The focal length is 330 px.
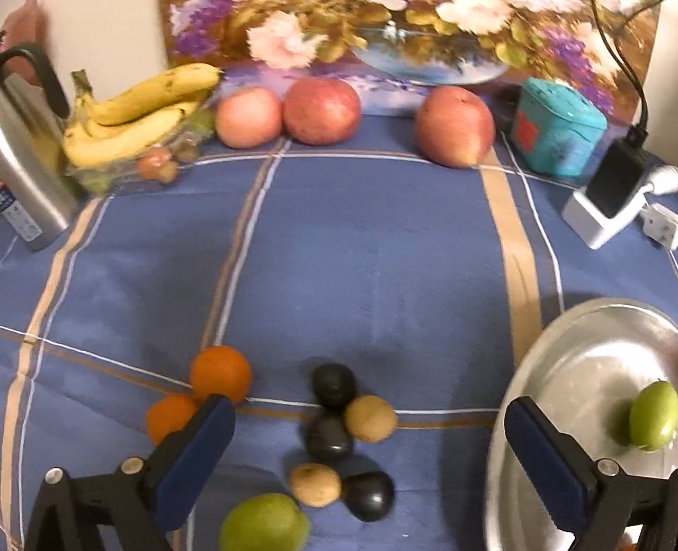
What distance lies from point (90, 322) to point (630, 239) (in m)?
0.513

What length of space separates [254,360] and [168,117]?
0.837ft

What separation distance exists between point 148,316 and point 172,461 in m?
0.181

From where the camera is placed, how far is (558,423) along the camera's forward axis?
0.154 metres

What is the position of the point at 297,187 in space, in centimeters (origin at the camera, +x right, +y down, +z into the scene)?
(-3.6, -7.7, 27.4)

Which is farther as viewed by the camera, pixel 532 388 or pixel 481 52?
pixel 481 52

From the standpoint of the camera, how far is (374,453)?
15.8 centimetres

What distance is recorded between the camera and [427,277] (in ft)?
0.706

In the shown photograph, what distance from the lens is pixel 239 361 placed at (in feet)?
0.565

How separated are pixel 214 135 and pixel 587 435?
0.436 meters

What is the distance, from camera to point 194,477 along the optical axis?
7.3cm

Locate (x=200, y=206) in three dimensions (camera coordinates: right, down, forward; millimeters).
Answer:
(-126, -63, 273)

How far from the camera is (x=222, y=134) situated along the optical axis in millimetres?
300

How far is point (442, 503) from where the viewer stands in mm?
138

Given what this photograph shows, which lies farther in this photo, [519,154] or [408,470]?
[519,154]

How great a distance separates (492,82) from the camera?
0.942ft

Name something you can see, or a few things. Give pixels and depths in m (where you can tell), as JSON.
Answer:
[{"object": "green fruit", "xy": [263, 530], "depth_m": 0.114}, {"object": "teal box", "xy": [560, 132], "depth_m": 0.233}, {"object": "steel kettle", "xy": [11, 151]}]

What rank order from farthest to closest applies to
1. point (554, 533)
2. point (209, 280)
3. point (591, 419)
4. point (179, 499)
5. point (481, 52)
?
point (481, 52), point (209, 280), point (591, 419), point (554, 533), point (179, 499)
